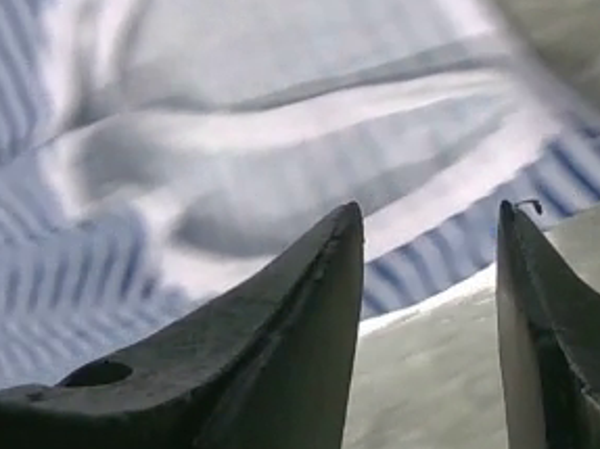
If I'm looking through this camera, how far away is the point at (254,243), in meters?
0.269
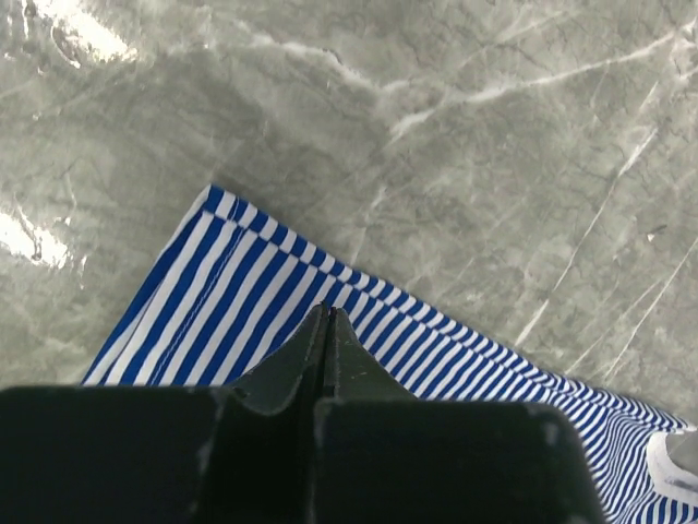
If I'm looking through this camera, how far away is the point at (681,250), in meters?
0.279
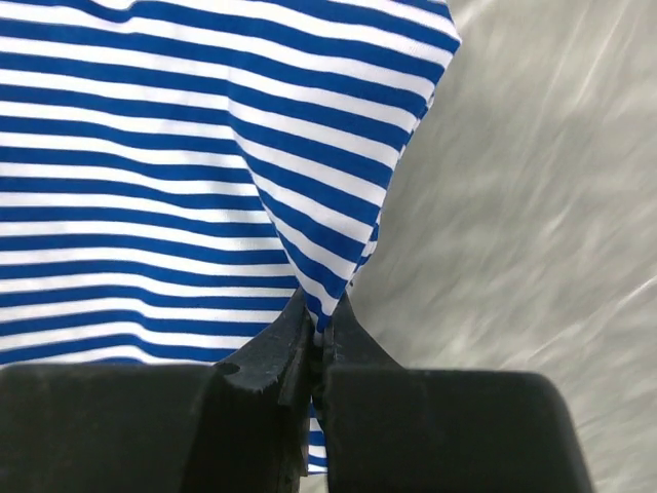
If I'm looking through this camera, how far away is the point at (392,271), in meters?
0.192
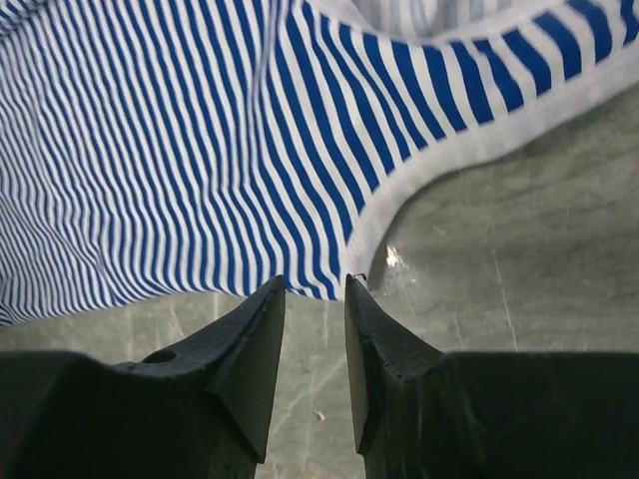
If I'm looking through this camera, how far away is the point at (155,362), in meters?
0.069
